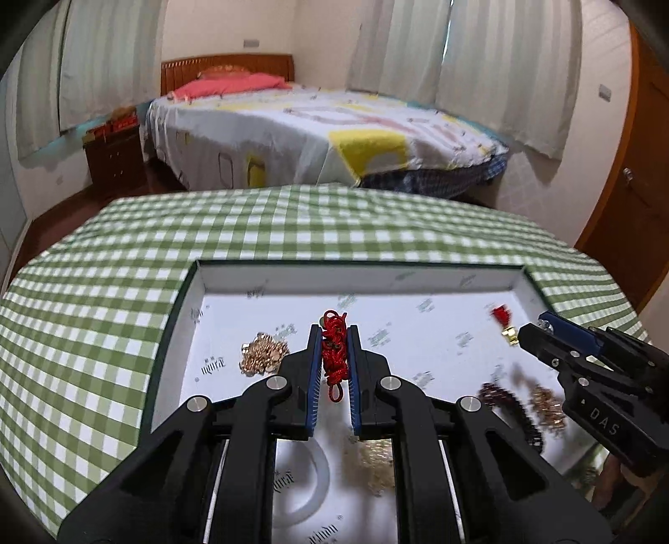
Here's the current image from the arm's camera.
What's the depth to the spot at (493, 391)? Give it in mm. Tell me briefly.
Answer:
152 mm from the camera.
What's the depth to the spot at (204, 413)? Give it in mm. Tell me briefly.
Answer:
56 mm from the camera.
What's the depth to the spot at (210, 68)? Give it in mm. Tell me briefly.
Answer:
1432 mm from the camera.
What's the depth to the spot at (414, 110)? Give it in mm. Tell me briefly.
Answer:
1247 mm from the camera.
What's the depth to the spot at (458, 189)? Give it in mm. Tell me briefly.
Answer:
948 mm from the camera.
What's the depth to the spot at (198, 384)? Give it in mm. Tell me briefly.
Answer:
147 mm from the camera.
